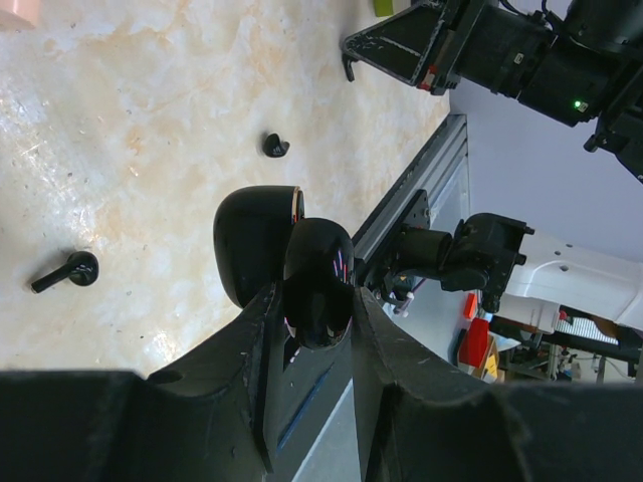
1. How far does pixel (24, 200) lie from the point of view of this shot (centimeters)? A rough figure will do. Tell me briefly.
In this image, the depth of pixel (24, 200) is roughly 20 centimeters.
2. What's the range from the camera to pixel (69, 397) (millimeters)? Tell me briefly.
Along the camera's viewing axis, pixel (69, 397) is 33 millimeters out.
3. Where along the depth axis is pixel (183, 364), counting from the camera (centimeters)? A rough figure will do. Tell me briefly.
Pixel (183, 364) appears at a camera distance of 8 centimeters.
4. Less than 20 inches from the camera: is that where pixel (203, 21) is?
yes
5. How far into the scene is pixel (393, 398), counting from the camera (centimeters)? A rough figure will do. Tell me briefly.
Pixel (393, 398) lies at roughly 7 centimeters from the camera.
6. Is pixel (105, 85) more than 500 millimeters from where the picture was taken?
no
